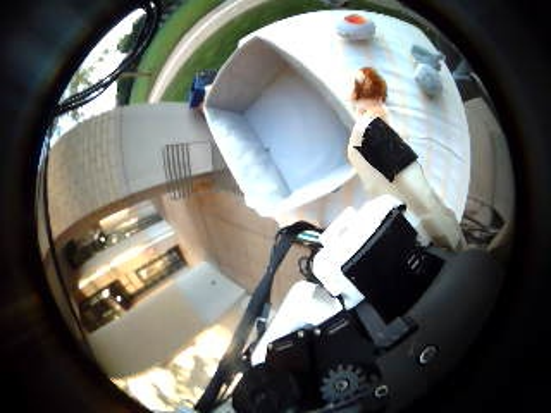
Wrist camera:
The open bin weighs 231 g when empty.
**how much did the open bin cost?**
I can't tell the bin's price from the photo.

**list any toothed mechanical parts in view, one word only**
Gear

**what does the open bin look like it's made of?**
It seems to be made of a pale fabric.

**Does point (x=236, y=312) lie farther from the camera than the spot at (x=288, y=129)? (Y/N)**
Y.

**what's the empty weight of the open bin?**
The open bin weighs 231 g when empty.

